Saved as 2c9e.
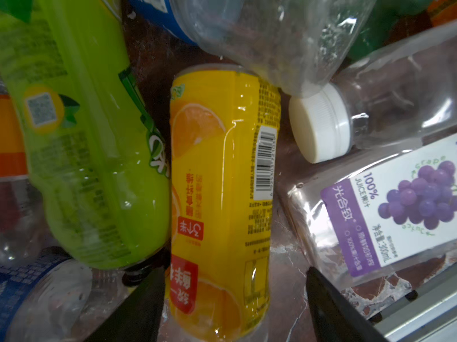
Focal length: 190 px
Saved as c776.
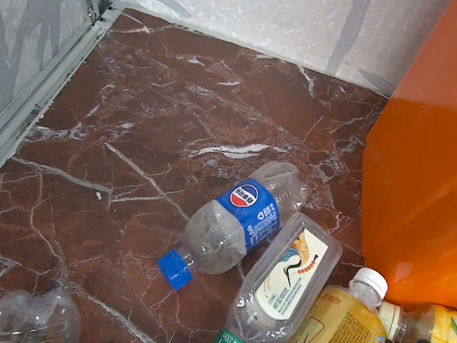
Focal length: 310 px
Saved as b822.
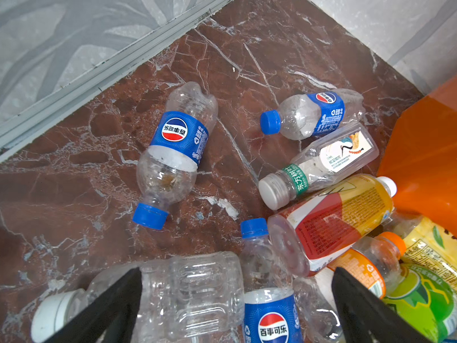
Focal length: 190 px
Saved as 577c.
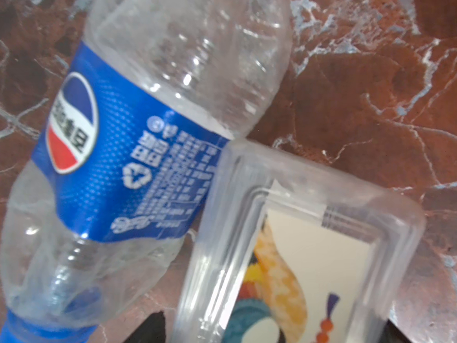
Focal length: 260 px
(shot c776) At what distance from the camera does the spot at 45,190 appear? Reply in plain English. Its depth is about 33.6 centimetres.
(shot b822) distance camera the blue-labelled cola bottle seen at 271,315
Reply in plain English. 16.8 centimetres, roughly.
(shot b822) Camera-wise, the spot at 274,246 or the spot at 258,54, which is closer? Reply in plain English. The spot at 274,246 is in front.
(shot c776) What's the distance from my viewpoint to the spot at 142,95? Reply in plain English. Roughly 41.8 centimetres from the viewpoint.
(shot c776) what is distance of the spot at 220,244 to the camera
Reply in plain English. About 27.3 centimetres.
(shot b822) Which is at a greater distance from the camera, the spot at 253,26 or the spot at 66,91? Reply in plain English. the spot at 253,26
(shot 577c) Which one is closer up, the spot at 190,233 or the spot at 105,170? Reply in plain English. Closer: the spot at 105,170
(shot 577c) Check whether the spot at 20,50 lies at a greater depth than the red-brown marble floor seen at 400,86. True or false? True.
